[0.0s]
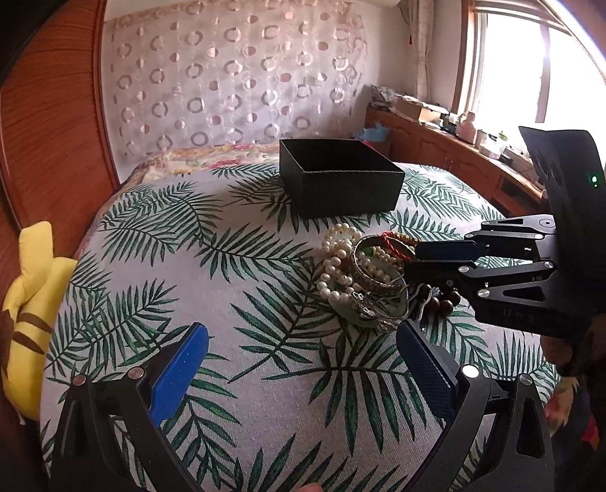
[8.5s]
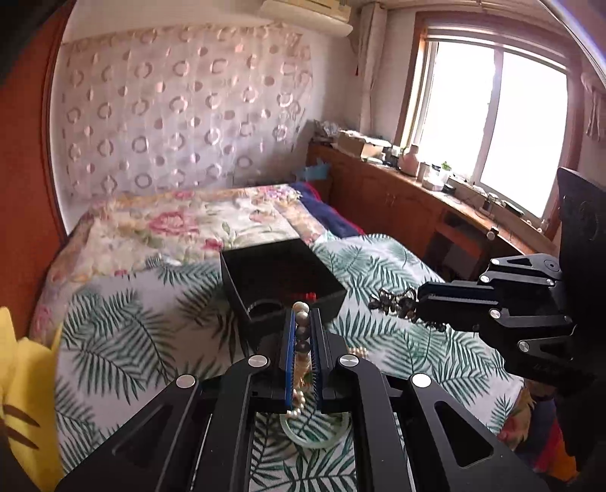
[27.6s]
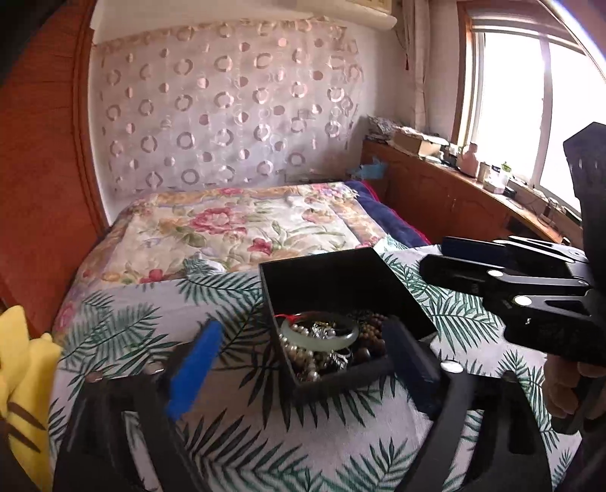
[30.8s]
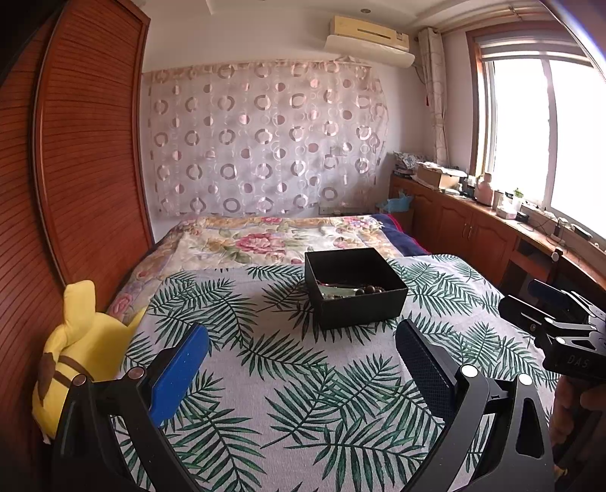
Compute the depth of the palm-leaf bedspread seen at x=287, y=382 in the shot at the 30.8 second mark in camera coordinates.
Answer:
9.3 inches.
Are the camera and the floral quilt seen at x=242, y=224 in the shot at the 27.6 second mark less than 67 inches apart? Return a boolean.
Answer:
True
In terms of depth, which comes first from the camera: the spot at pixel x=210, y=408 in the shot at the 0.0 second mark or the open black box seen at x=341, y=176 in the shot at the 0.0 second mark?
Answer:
The spot at pixel x=210, y=408 in the shot at the 0.0 second mark.
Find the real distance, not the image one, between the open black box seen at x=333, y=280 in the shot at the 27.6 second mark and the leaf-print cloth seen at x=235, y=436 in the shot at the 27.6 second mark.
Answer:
7.3 inches.
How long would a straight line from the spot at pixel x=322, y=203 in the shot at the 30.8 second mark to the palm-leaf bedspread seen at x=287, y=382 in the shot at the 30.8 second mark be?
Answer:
82.7 inches.
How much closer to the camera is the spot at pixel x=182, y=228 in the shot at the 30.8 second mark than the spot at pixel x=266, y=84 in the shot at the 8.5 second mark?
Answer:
13.2 inches.
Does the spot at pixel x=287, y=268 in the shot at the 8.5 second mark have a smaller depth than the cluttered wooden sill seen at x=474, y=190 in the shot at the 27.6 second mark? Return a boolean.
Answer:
True
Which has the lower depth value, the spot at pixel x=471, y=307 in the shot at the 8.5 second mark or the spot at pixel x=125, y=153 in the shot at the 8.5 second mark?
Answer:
The spot at pixel x=471, y=307 in the shot at the 8.5 second mark.
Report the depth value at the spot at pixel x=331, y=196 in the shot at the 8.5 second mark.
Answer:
79.2 inches.
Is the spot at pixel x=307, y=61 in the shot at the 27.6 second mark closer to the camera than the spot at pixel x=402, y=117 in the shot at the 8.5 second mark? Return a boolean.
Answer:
True
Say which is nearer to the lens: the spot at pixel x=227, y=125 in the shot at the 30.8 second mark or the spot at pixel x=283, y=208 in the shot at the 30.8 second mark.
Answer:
The spot at pixel x=227, y=125 in the shot at the 30.8 second mark.
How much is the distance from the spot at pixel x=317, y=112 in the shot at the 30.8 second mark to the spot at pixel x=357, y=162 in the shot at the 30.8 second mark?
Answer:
24.1 inches.
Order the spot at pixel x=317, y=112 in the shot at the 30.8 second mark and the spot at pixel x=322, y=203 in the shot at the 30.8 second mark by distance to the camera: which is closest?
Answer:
The spot at pixel x=317, y=112 in the shot at the 30.8 second mark.
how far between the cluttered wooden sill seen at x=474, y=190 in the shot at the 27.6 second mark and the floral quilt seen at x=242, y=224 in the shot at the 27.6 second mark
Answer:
50.0 inches.
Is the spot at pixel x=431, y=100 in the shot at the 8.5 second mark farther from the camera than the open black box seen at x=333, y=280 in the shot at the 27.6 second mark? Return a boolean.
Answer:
True
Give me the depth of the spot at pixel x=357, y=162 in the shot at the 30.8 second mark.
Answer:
80.6 inches.
